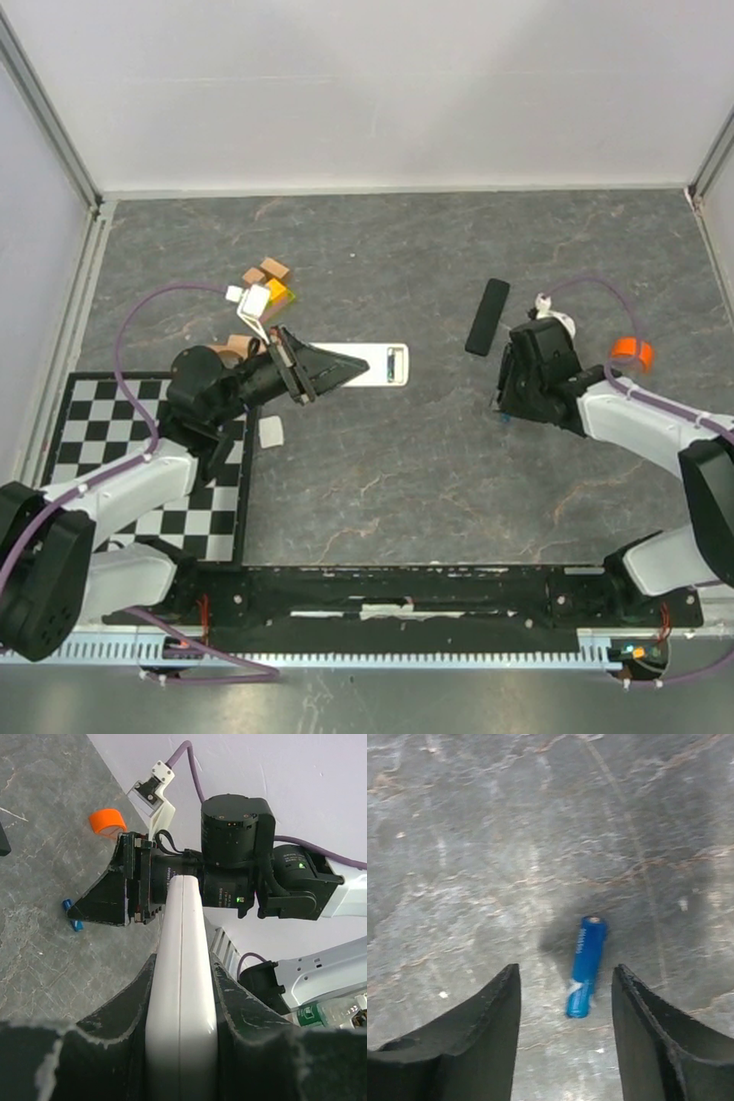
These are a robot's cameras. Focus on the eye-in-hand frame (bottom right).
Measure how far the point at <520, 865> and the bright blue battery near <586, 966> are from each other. 4.9 cm
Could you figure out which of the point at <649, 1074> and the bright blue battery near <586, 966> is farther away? the bright blue battery near <586, 966>
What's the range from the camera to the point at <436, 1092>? 5.4 cm
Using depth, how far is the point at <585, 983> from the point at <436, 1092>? 10.9 cm
